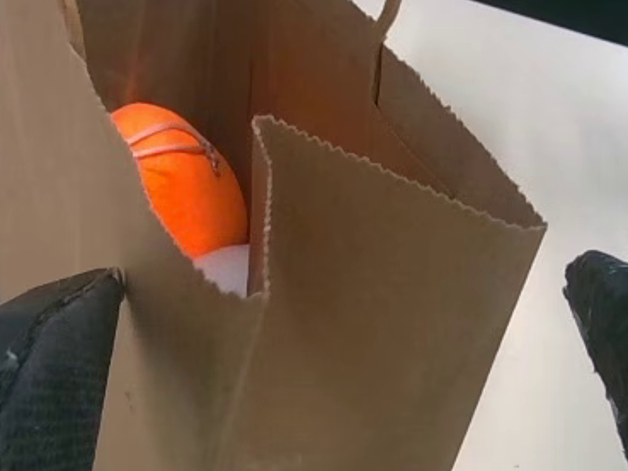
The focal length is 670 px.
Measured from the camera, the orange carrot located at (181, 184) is 20 centimeters away.
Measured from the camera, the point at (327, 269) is 10 centimeters away.
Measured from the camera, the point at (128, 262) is 10 centimeters away.
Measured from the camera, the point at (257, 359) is 10 centimeters away.
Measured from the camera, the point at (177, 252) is 9 centimeters away.
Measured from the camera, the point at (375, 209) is 9 centimeters away.
